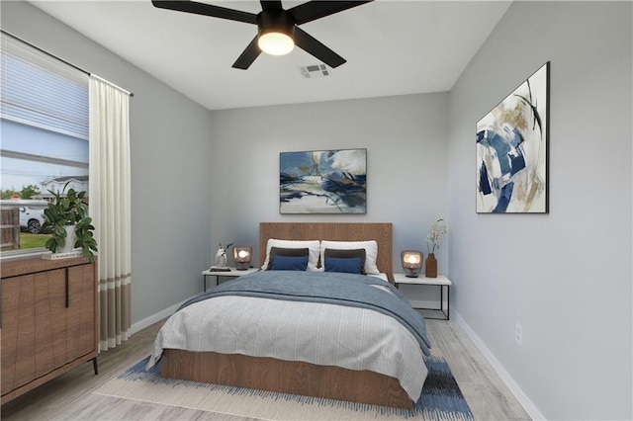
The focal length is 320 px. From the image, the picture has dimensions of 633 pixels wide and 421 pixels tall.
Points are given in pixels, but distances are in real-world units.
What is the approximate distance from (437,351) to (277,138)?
333cm

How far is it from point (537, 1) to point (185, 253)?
425 centimetres

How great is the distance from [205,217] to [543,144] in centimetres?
412

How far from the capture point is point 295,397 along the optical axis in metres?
2.21

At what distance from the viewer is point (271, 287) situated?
8.87 feet

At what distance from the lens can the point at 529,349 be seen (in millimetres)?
2070

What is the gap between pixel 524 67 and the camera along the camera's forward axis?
2.17m

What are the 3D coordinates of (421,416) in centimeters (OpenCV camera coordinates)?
(65, 128, 200)

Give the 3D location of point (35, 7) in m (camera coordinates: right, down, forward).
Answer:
(-2.10, -1.52, 2.40)

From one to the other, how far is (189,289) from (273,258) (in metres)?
1.35

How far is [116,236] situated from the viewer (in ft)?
9.76

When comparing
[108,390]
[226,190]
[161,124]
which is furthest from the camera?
[226,190]

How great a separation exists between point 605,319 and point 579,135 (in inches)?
34.6

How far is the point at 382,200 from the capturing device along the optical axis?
4352 millimetres

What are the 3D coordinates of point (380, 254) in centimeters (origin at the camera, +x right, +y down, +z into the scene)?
(83, 57, 420)

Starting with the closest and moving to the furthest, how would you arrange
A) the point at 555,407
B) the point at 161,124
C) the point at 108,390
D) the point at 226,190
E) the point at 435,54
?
the point at 555,407 < the point at 108,390 < the point at 435,54 < the point at 161,124 < the point at 226,190

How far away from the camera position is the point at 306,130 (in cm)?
456

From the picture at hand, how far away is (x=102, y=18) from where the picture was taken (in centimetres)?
252

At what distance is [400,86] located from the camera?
3.96 meters

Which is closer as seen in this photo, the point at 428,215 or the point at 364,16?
the point at 364,16

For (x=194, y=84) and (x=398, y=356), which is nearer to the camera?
(x=398, y=356)

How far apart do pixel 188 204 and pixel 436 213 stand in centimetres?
328

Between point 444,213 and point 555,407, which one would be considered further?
point 444,213
